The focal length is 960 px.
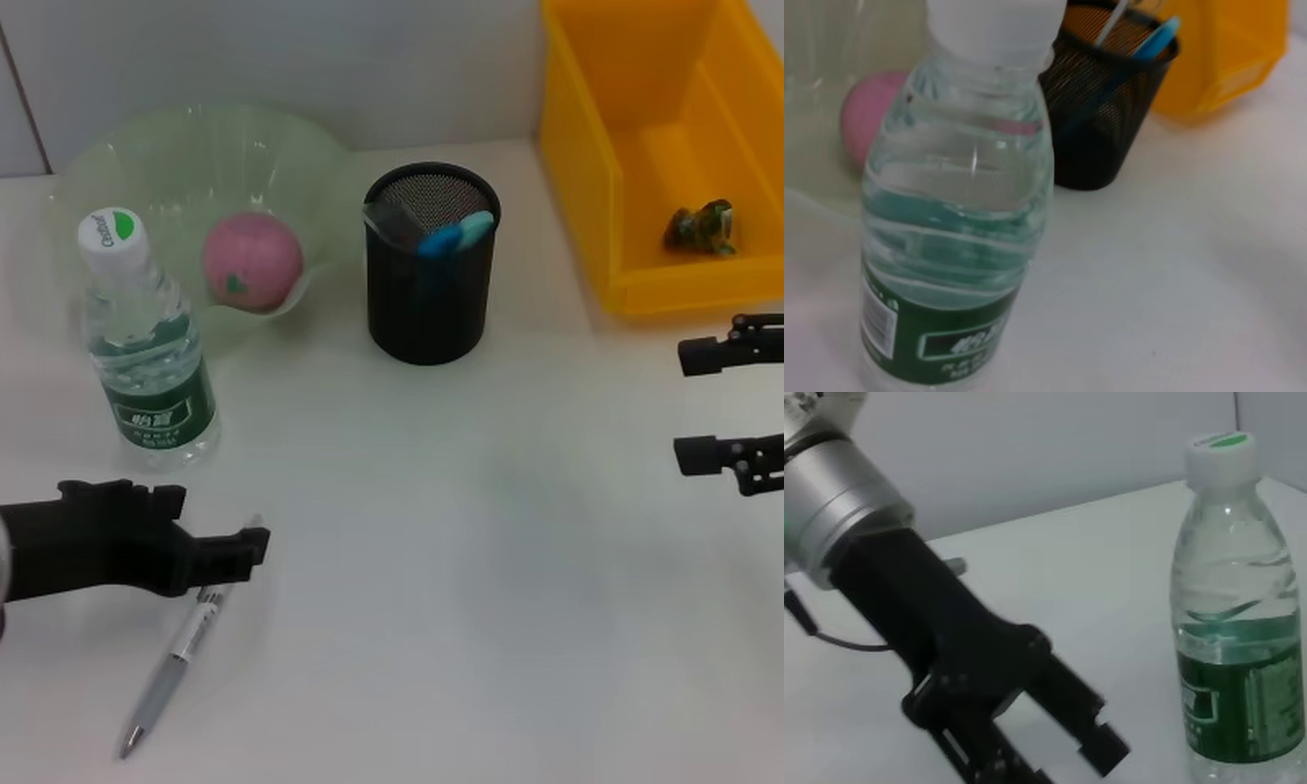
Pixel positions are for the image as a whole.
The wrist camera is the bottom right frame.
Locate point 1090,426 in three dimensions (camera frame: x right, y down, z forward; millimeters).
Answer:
(44, -156, 923)

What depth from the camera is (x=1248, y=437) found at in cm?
40.9

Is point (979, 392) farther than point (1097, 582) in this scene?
Yes

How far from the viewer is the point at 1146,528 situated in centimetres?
84.5

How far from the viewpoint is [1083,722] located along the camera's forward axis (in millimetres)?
437

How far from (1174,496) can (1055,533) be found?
128 millimetres

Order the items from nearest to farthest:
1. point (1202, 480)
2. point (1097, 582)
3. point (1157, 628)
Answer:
point (1202, 480), point (1157, 628), point (1097, 582)

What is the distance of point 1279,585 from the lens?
42.1cm

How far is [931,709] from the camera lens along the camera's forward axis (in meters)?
0.40

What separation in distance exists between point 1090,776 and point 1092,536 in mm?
365

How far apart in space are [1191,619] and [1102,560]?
0.36 metres

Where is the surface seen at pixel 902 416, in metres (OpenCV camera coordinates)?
(-0.127, -0.154, 0.877)

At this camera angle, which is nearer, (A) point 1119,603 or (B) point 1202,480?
(B) point 1202,480

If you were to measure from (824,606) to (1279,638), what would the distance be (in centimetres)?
46.1

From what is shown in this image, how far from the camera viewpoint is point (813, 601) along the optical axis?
2.637 ft

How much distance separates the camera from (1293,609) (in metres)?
0.43

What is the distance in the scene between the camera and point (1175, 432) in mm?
947
